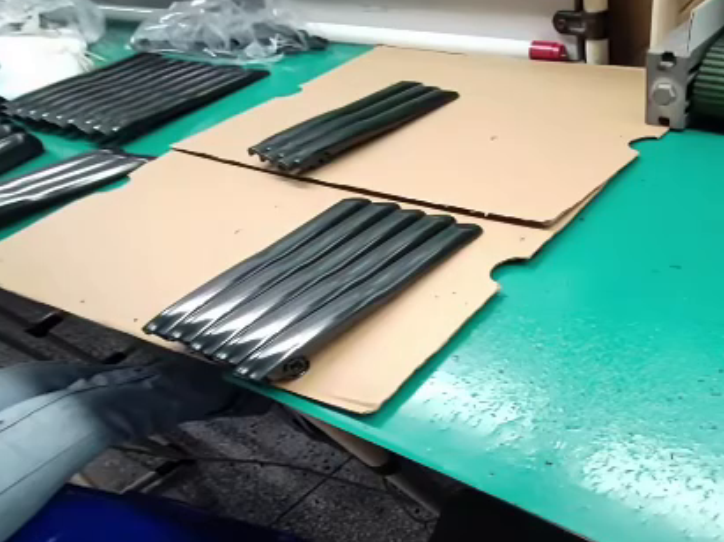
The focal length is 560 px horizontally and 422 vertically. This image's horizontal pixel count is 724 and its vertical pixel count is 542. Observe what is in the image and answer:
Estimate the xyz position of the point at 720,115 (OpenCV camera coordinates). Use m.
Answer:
(0.323, -0.195, 0.519)

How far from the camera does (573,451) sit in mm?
283

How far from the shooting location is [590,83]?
2.261 ft

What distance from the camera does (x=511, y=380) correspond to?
13.56 inches

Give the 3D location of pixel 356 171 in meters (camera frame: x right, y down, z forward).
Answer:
(0.002, -0.120, 0.631)

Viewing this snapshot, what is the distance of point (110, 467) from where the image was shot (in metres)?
1.64

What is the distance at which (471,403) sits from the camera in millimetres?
339

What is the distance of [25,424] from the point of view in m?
0.78

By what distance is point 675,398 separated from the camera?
291mm

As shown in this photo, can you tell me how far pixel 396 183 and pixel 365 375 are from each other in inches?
11.22

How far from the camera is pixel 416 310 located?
424 mm

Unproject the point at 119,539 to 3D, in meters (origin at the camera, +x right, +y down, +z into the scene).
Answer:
(-0.390, 0.563, 0.936)

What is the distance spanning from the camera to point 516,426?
0.31 meters

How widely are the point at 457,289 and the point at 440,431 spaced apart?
152mm

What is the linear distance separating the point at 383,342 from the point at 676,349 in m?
0.20
